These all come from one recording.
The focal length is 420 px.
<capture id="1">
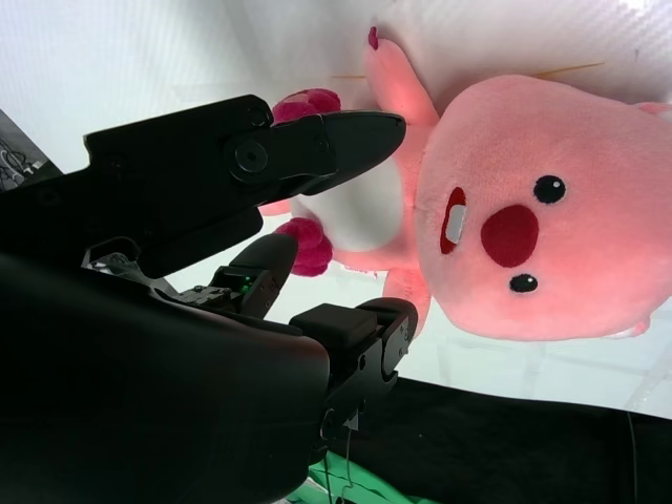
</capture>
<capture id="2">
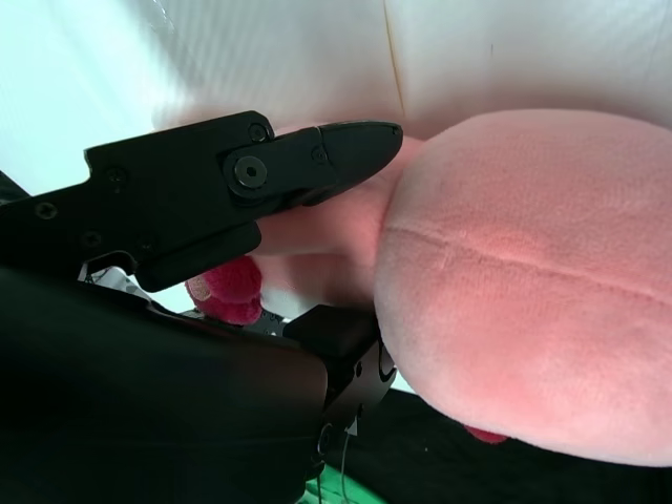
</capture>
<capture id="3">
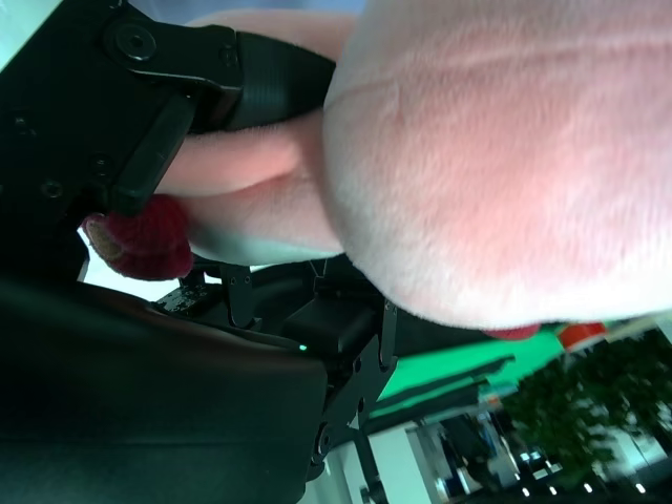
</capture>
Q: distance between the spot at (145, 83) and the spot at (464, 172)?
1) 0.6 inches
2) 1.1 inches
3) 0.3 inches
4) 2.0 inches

4

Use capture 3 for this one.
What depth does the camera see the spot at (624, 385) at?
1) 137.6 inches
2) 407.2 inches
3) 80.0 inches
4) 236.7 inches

1

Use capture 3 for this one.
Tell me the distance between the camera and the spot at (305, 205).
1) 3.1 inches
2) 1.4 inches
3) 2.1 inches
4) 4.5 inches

1

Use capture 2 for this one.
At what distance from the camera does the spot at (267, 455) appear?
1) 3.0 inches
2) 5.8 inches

1

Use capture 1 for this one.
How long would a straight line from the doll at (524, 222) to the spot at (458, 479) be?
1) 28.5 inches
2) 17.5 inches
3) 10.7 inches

1

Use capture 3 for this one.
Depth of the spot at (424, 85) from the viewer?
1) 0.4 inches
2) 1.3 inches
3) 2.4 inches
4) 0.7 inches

3

